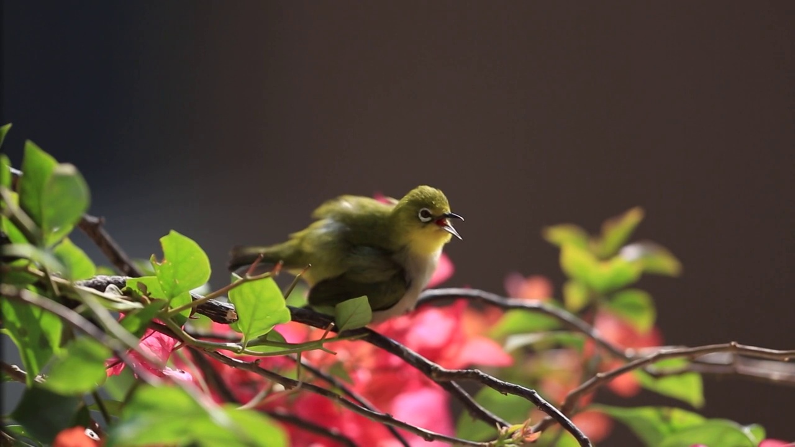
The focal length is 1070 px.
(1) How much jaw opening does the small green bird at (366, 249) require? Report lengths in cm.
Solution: 5.3 cm
